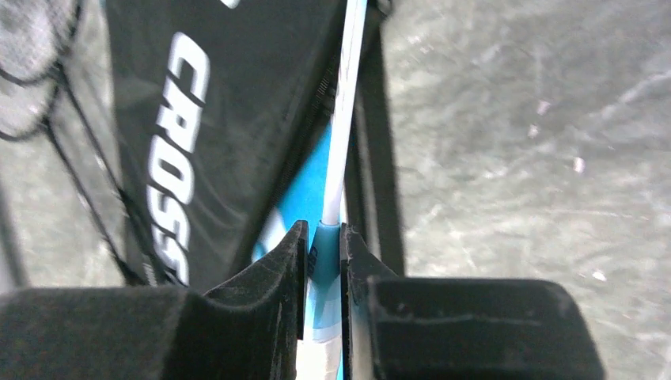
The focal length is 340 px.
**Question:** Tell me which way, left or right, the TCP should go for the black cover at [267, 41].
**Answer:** Left

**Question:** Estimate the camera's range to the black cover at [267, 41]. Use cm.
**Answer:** ~23.8 cm

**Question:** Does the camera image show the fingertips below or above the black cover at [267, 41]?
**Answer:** Below

